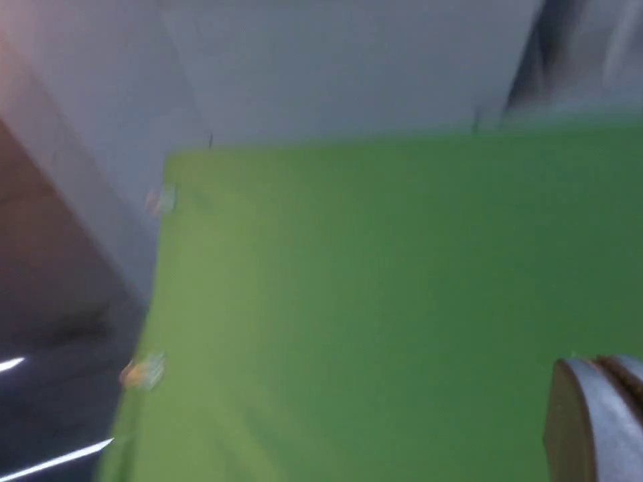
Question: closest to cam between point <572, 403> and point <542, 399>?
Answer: point <572, 403>

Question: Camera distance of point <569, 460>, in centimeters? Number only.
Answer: 8

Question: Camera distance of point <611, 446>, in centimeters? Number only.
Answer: 8

